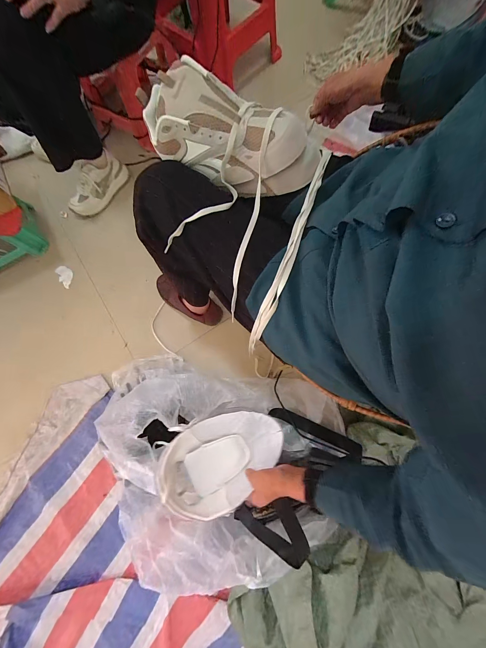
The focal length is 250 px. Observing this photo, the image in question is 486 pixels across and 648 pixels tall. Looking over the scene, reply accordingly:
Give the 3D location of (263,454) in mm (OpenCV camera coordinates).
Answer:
(44, 278, 534)

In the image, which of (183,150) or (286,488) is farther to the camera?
(286,488)

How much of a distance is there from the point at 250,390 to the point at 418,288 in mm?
573

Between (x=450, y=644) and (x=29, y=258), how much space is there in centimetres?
154.6

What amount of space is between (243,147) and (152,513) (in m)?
0.794

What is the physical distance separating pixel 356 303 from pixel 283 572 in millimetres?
581

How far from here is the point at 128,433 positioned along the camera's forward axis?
555mm

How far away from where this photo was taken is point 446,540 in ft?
0.795

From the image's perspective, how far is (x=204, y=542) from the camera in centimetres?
53.3

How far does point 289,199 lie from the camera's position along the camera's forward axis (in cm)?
40.8

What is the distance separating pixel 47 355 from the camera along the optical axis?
836 mm

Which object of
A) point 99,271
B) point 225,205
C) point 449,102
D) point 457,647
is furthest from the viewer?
point 99,271

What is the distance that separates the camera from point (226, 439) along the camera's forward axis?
549 millimetres

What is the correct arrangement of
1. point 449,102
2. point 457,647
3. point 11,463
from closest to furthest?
point 449,102, point 457,647, point 11,463

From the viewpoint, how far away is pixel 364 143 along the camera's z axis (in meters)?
0.858

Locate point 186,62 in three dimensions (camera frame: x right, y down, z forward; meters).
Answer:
(-0.082, -0.380, 0.367)

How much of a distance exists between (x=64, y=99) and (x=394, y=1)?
1.268m

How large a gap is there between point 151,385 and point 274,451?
13.00 inches

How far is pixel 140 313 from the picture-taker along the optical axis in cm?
89.0

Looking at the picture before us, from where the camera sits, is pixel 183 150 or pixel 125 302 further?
pixel 125 302

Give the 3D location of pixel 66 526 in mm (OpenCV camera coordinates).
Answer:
(-477, 549, 681)

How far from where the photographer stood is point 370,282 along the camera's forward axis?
0.808ft

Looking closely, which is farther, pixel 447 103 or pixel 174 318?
pixel 174 318
